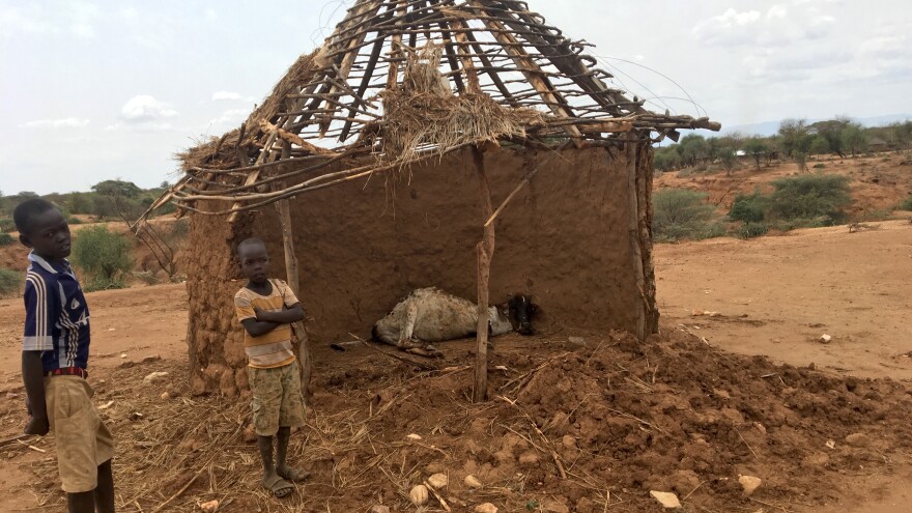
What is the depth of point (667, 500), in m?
2.873
